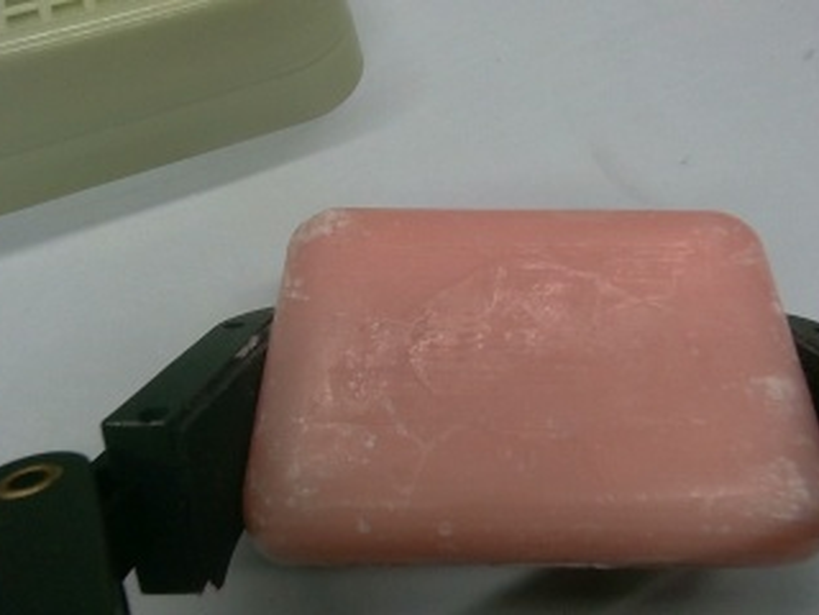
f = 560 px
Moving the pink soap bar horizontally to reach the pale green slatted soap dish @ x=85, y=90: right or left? left
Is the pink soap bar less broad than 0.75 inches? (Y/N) N
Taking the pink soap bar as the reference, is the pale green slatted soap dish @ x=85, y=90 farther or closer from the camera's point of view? farther
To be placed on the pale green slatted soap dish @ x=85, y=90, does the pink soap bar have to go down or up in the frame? up
